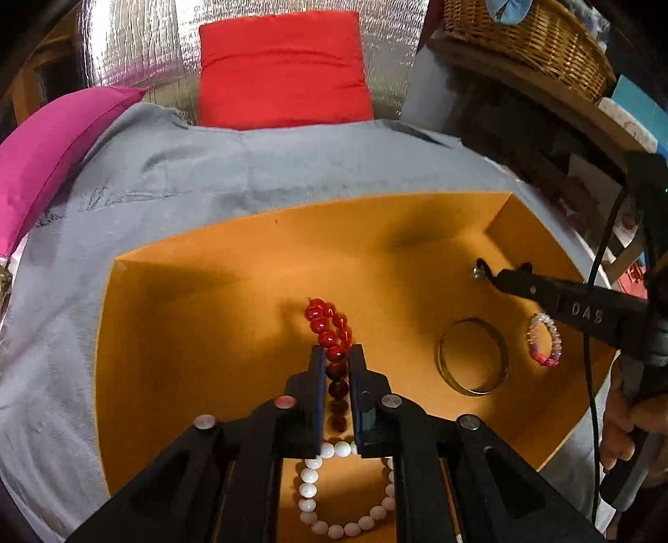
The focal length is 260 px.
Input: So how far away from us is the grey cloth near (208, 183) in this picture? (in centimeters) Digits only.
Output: 26
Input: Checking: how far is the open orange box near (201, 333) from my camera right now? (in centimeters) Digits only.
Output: 16
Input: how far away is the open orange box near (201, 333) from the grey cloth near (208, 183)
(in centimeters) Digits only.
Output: 19
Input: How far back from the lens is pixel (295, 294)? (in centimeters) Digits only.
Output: 19
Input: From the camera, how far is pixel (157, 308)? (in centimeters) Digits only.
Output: 17
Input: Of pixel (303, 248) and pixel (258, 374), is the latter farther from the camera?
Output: No.
